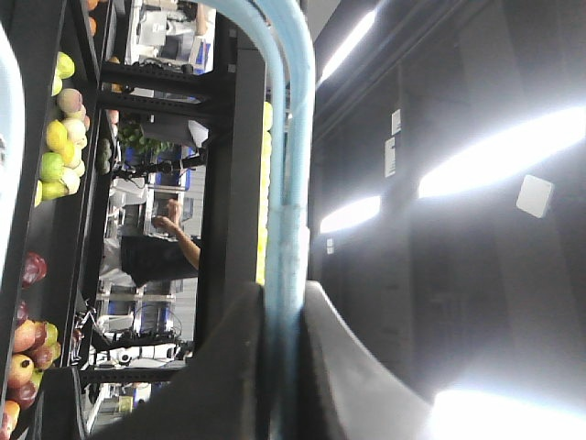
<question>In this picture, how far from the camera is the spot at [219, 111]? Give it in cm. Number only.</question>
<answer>186.6</answer>
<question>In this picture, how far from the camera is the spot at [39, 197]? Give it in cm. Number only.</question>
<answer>108.9</answer>
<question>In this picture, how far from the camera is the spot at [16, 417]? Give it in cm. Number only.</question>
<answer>99.5</answer>
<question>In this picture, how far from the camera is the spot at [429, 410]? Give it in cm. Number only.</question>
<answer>6.7</answer>
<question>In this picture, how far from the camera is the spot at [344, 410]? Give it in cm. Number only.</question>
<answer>6.6</answer>
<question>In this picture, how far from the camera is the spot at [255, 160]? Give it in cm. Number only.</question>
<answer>148.3</answer>
